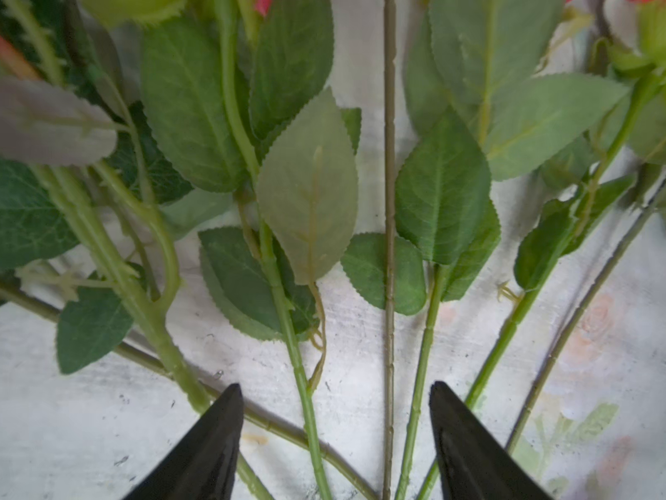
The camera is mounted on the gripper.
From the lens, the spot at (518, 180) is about 15 centimeters away.
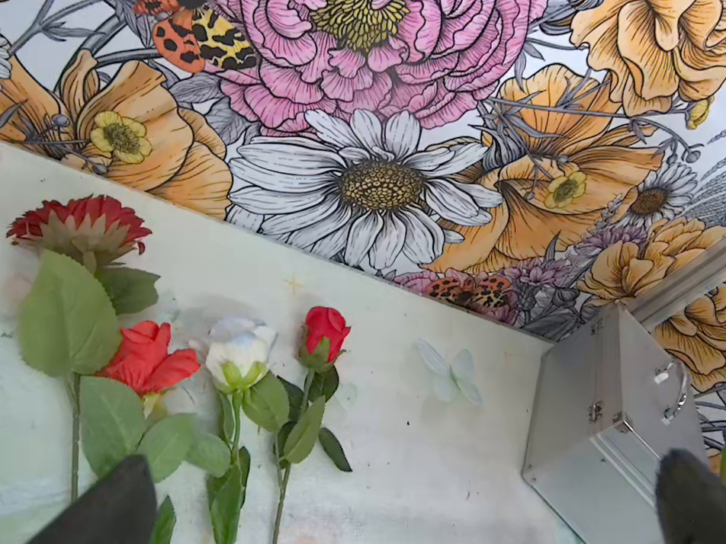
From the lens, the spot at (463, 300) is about 84 centimeters away.
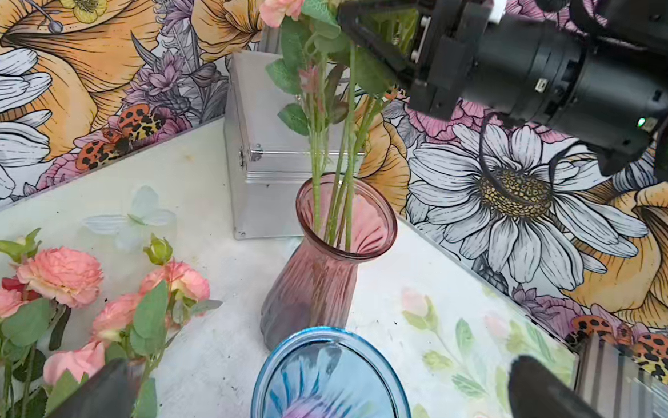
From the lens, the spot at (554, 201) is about 60 centimeters away.
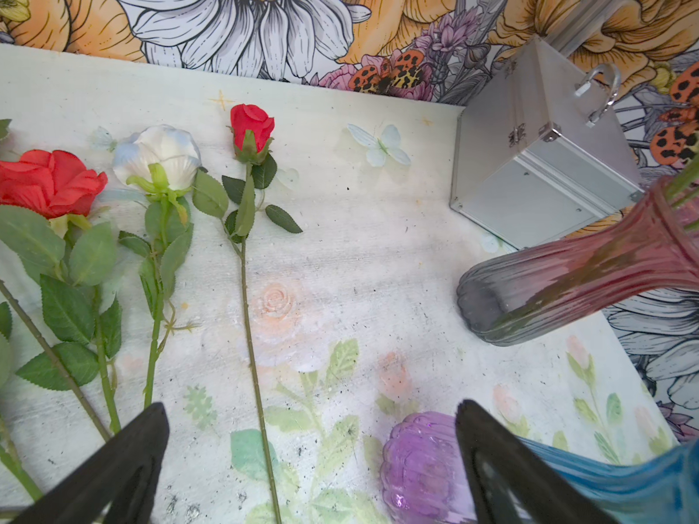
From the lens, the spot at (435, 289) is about 42 centimeters away.
